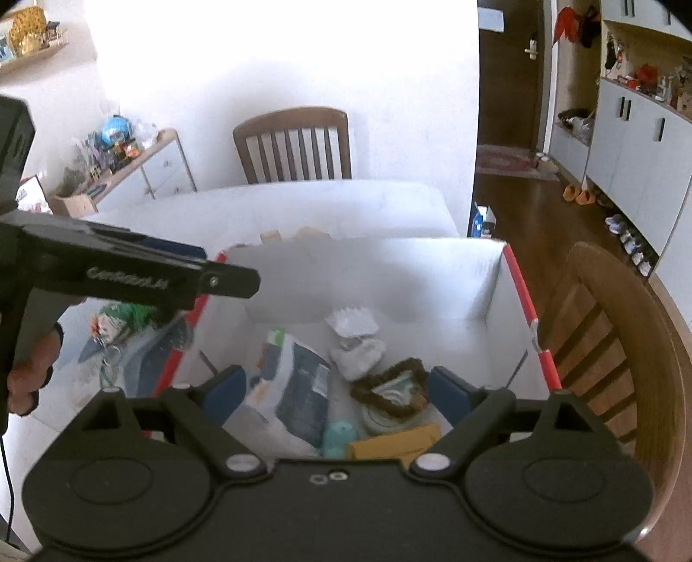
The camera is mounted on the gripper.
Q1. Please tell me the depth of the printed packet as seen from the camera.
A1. about 259 mm

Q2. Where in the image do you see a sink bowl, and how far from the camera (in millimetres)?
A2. can't see any sink bowl

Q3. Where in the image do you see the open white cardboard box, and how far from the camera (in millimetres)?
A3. (493, 277), 294 mm

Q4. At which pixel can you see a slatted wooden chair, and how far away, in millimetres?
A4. (302, 120), 1080 mm

